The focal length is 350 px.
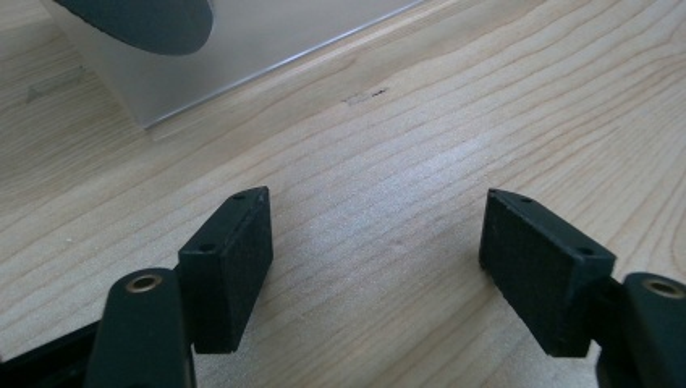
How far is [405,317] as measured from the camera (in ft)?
0.44

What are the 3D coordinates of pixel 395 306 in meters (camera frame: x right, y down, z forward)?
(0.020, 0.044, 0.136)

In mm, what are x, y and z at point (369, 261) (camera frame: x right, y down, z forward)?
(11, 27, 144)

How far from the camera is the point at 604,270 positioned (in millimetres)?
71

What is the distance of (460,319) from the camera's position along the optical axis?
0.14m

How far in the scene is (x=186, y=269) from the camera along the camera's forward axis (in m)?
0.07

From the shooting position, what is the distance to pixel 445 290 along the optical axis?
140mm

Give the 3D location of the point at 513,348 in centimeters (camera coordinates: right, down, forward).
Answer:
(5.5, 5.0, 11.3)

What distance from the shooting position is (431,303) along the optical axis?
138 millimetres

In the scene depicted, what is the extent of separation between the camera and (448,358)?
0.422ft

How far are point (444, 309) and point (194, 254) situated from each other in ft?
0.33

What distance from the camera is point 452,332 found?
0.13 metres

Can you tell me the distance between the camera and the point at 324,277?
0.458 feet
